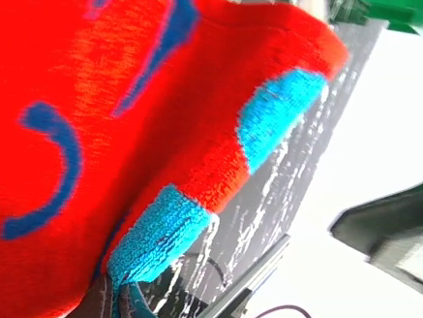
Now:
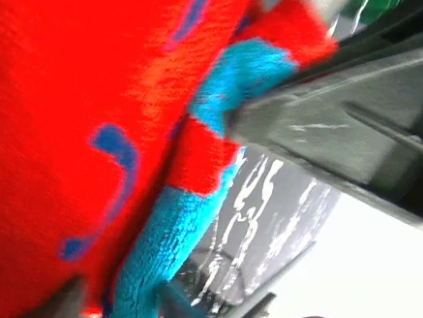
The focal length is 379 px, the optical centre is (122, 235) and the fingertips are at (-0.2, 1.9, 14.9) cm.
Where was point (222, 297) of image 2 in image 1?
[192, 296]
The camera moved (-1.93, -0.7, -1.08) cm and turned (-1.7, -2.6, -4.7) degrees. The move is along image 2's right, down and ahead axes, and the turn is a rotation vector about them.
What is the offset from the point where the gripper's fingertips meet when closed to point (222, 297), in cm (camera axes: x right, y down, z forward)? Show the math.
Match in image 1: (192, 296)
Lens distortion: small
Without the rotation = (192, 296) rotated by (1.7, 2.6, 4.7) degrees = (205, 291)
Disparity in x = 205 - 222 = -17 px
Pixels from centre = 205 - 122 = 83 px
Depth = (focal length * move right - pixels from centre * move ahead) / disparity = (379 * (-1.93) - 83 * (-1.08)) / (-17) = (-731.47 - (-89.64)) / (-17) = -641.83 / (-17) = 37.8 cm
Right of the camera = (x - centre x) * depth / focal length = (222 - 122) * 37.8 / 379 = 10.0 cm
Down from the camera = (y - centre y) * depth / focal length = (297 - 235) * 37.8 / 379 = 6.2 cm
From the fingertips = (right, down, depth) - fingertips = (10.0, 6.2, 37.8) - (-0.2, 1.9, 14.9) = (10.2, 4.3, 22.9) cm
Between the fingers? no
